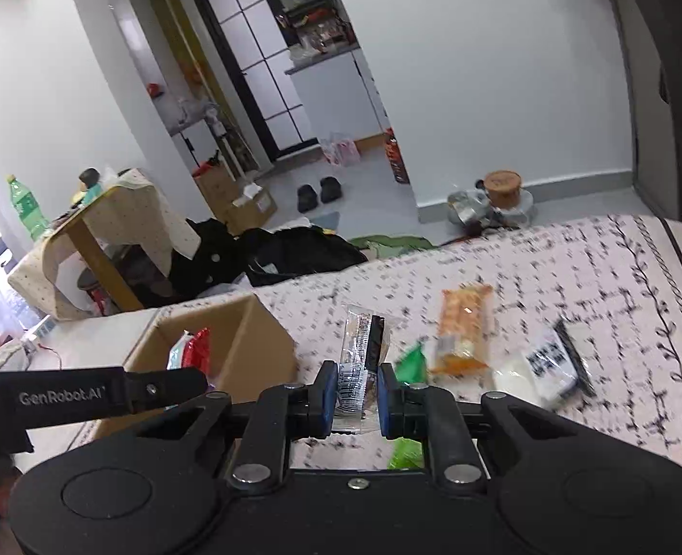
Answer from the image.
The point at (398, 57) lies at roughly 103 cm from the camera.
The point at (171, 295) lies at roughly 150 cm from the camera.
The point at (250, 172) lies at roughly 313 cm from the camera.
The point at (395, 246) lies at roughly 134 cm from the camera.
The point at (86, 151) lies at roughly 143 cm from the camera.
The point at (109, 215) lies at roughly 118 cm from the camera.
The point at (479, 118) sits 110 cm from the camera.
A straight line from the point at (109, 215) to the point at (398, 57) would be 121 cm long.
